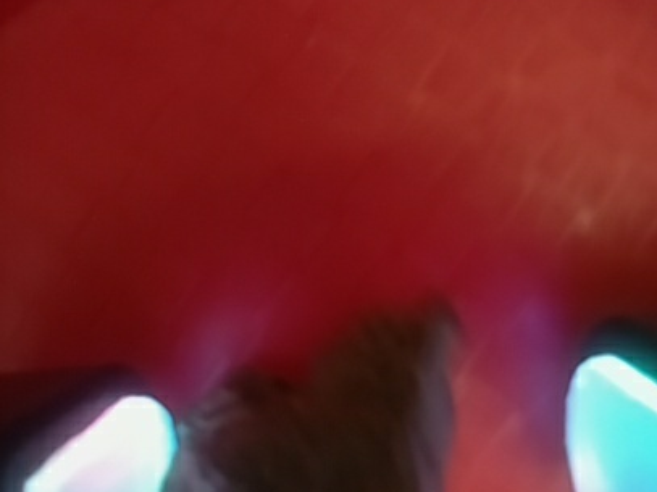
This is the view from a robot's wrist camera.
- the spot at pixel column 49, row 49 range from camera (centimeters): 7.0
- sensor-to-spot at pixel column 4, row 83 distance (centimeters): 7.0
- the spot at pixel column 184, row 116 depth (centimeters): 7.3
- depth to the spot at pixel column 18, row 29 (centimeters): 6.9
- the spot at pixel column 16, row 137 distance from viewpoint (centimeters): 7.1
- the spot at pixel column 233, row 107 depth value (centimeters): 7.2
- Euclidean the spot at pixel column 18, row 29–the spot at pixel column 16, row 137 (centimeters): 1.4
